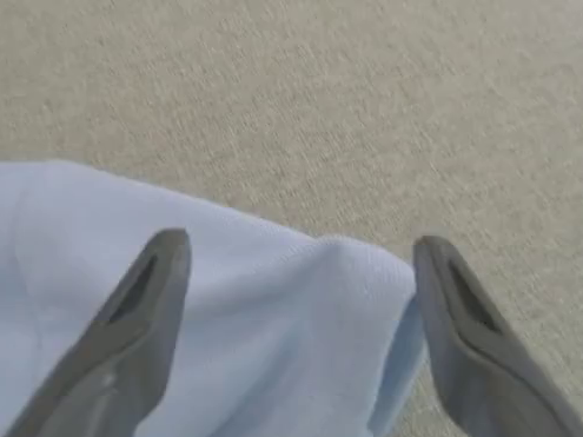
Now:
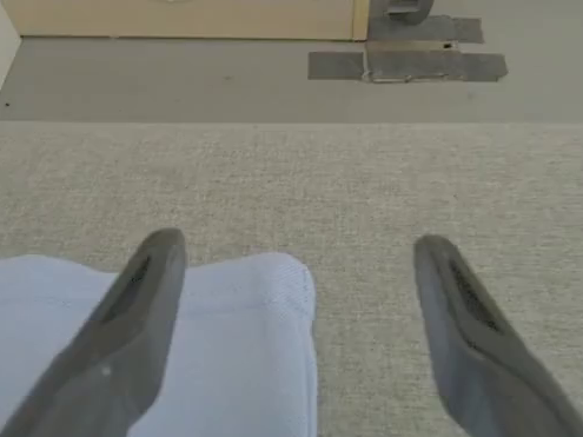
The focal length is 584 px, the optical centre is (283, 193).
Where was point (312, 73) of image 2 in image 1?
hidden
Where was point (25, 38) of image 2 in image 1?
out of view
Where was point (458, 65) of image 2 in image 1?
out of view
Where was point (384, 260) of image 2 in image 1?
out of view
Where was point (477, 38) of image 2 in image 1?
out of view
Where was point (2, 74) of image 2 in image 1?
out of view
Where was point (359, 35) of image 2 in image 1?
out of view
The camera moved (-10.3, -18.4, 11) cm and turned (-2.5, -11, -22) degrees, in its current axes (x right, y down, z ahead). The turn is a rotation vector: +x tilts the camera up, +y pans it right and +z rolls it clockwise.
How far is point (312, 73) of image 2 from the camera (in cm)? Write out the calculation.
Match in image 1: hidden, so can't triangulate
Depth ≈ 74.7 cm
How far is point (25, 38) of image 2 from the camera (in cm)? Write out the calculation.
Match in image 1: out of view, so can't triangulate
Depth ≈ 80.4 cm
